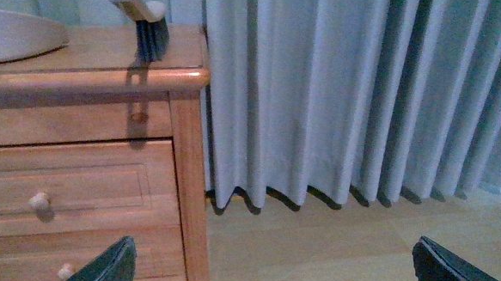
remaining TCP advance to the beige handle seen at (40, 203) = 0.293 m.
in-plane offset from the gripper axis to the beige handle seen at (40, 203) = 0.279 m left; 0.192 m down.
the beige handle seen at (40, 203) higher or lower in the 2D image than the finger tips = Higher.
